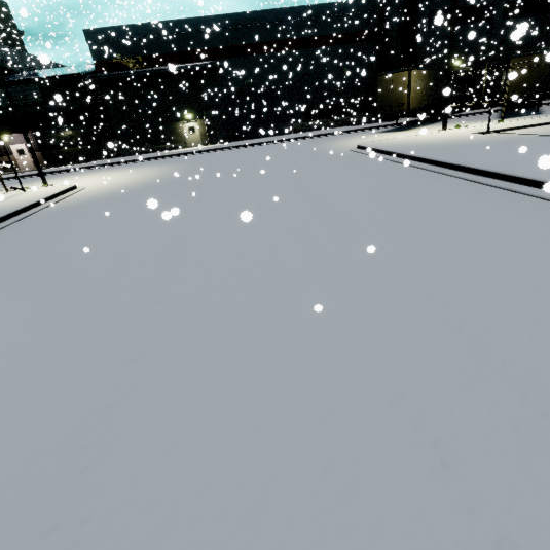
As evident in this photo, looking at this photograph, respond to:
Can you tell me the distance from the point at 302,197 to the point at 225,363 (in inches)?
285

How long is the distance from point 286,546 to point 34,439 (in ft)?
8.00

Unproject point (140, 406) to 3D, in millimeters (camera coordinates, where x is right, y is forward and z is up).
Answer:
(-1299, 3216, -1267)

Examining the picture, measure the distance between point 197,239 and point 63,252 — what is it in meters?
3.33

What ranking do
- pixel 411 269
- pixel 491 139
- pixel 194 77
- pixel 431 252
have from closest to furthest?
pixel 411 269 < pixel 431 252 < pixel 491 139 < pixel 194 77

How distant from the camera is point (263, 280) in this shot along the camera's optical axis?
5.29 meters

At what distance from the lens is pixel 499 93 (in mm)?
35871

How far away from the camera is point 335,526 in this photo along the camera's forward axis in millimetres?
2098

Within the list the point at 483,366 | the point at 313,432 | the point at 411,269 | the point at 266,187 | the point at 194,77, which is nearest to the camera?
the point at 313,432

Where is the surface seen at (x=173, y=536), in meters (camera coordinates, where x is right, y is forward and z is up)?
(-0.66, 2.17, -1.69)

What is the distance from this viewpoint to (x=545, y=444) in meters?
2.38

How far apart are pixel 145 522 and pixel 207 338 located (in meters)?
2.01

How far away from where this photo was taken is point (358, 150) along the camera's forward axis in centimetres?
1748

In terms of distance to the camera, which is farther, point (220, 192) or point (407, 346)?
point (220, 192)

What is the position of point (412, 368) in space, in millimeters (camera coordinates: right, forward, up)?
(1335, 3193, -902)

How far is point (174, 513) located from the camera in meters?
2.29

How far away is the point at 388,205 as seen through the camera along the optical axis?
8.15m

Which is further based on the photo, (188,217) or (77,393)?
(188,217)

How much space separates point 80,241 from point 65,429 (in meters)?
6.78

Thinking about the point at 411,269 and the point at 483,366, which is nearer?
the point at 483,366

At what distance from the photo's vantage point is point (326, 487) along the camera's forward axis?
231cm

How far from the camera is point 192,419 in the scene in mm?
2982

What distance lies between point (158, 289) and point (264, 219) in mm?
3734
